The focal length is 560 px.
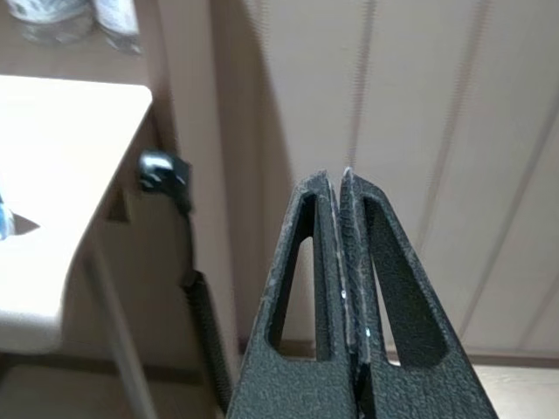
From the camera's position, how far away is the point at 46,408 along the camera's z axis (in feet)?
3.555

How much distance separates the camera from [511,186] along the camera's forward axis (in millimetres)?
764

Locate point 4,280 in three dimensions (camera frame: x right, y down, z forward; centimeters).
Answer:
(-16.7, 4.3, 34.5)

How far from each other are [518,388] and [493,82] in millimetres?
683

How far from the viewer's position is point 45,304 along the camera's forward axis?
343mm

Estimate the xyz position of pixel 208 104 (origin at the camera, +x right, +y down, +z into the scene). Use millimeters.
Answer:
(-76, -113, 608)

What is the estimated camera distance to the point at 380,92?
0.672m

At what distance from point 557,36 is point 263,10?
0.320 meters

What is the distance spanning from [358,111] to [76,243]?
1.405 ft

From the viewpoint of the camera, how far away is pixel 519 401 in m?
1.055

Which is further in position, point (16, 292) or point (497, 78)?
point (497, 78)

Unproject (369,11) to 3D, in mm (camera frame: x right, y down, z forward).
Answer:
(96, -212, 601)

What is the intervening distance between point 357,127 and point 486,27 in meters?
0.190

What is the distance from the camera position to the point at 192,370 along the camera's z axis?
115.8 centimetres

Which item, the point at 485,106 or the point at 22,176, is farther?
the point at 485,106

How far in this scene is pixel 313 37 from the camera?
62.8cm

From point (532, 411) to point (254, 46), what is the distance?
0.854m

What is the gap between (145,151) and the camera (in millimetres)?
451

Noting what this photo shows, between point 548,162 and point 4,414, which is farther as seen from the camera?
point 4,414

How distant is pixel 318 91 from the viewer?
2.231 ft

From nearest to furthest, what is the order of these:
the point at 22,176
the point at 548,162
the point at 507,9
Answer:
the point at 22,176 → the point at 507,9 → the point at 548,162

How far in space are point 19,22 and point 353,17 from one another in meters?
0.331

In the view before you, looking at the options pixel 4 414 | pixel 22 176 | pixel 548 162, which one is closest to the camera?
pixel 22 176
